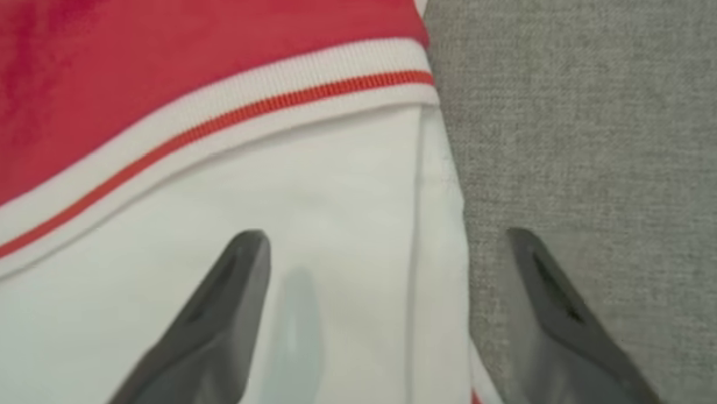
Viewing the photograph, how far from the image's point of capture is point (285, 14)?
132mm

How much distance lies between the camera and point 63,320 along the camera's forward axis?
5.01 inches

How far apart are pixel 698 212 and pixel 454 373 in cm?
6.5

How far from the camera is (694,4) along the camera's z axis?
0.139m

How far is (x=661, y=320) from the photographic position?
0.401 ft

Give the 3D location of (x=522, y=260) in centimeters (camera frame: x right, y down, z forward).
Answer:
(2.7, 1.0, 9.5)

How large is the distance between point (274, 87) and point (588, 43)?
7.7cm

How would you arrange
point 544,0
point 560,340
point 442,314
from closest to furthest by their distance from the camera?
point 560,340 < point 442,314 < point 544,0

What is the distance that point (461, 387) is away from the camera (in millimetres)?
118

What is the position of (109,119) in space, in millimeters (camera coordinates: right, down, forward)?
(-58, -19, 134)

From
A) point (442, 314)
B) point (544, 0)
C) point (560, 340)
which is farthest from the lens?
point (544, 0)

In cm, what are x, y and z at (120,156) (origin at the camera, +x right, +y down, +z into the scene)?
(-5.4, -1.0, 13.2)

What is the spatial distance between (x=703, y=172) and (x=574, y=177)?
0.028 m

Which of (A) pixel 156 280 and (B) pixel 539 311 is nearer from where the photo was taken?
(B) pixel 539 311

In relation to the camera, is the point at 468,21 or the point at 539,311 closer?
the point at 539,311

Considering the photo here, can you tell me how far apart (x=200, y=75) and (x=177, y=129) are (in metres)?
0.014

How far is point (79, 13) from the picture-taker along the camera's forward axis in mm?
145

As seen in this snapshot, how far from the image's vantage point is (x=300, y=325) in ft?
0.399

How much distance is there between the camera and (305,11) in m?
0.131

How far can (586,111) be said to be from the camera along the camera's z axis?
0.445 ft

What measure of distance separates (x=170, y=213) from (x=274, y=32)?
47mm

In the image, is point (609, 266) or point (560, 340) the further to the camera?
point (609, 266)

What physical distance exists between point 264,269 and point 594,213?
0.076 metres
